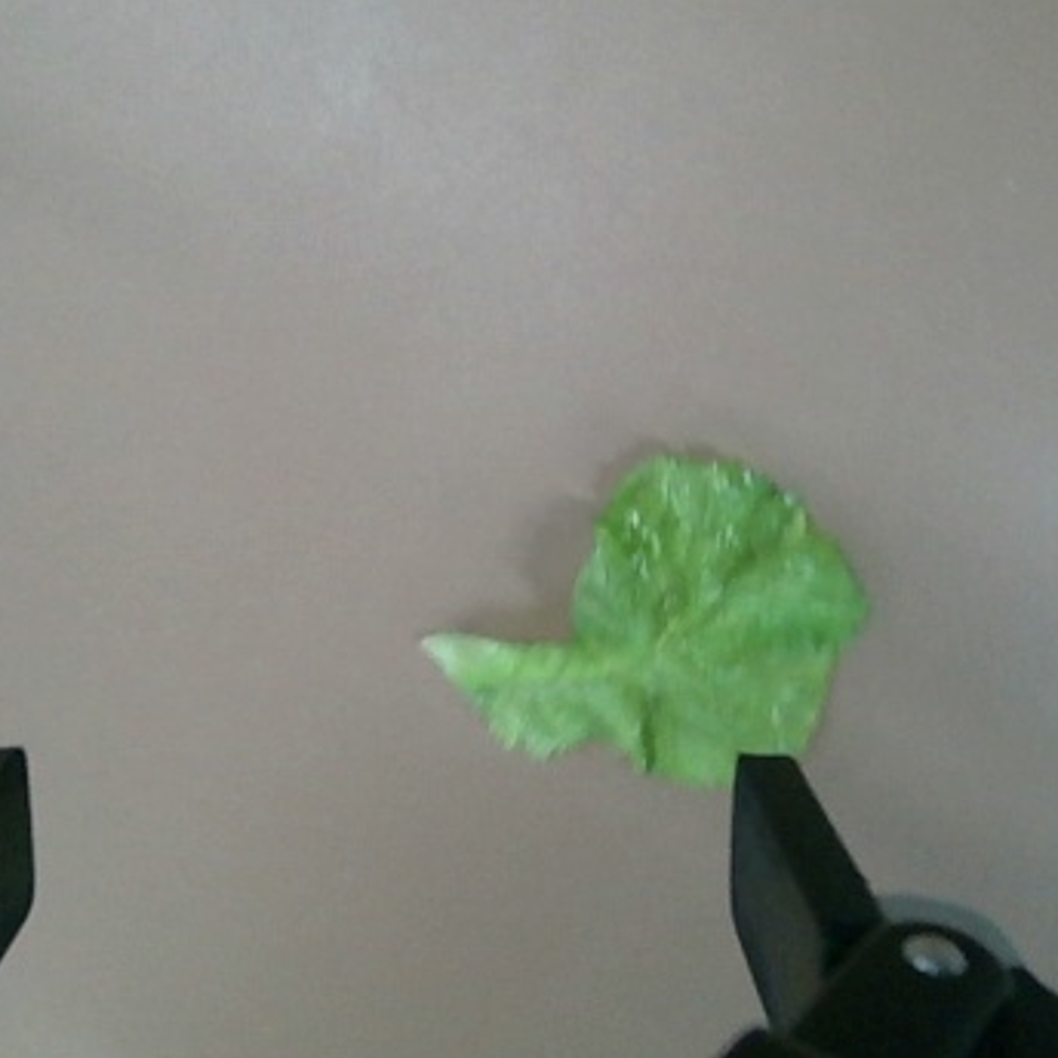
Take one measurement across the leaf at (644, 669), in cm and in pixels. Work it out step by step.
Actual size ≈ 14.3 cm
Edge pixels: (540, 755), (815, 529)
Size in pixels = √((815 − 540)² + (755 − 529)²) = 356 px
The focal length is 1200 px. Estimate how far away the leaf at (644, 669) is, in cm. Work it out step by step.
Depth = focal length × actual size / size in pixels = 1200 × 14.3 / 356 = 48.2 cm
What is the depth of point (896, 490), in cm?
46.0
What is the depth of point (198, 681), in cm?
50.6
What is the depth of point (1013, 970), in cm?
10.6
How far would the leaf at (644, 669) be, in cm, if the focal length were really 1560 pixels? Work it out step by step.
Depth = focal length × actual size / size in pixels = 1560 × 14.3 / 356 = 62.7 cm
